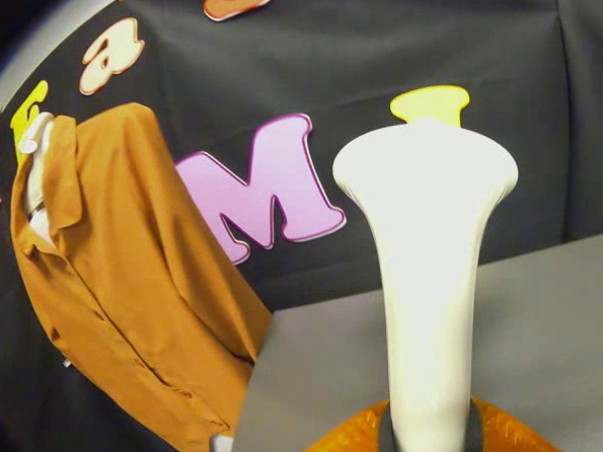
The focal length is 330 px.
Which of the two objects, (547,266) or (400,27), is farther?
(400,27)

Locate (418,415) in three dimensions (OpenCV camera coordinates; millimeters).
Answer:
(36, 78, 96)

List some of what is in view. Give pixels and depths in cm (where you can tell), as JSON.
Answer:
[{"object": "gray table", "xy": [597, 328], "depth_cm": 20.5}, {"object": "white garment steamer", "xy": [427, 288], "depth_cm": 10.6}, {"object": "white hanger", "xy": [38, 171]}, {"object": "orange shirt", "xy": [132, 288]}]

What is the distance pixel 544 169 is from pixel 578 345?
0.630 metres

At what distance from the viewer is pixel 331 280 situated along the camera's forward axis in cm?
86.3

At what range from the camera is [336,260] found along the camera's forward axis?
0.835 meters

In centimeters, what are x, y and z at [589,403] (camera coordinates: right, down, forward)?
(20.8, 16.1, 14.7)

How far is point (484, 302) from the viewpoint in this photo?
326 millimetres

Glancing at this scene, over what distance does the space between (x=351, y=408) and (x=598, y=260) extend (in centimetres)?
36.1

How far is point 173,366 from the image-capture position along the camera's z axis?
0.400m

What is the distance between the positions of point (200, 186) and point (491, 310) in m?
0.711

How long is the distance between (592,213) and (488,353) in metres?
0.690

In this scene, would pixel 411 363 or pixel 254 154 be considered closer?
pixel 411 363

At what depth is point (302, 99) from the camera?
26.58 inches

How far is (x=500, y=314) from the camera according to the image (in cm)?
29.7

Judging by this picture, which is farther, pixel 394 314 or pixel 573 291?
pixel 573 291

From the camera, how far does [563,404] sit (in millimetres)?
162

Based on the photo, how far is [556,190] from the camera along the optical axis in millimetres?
660
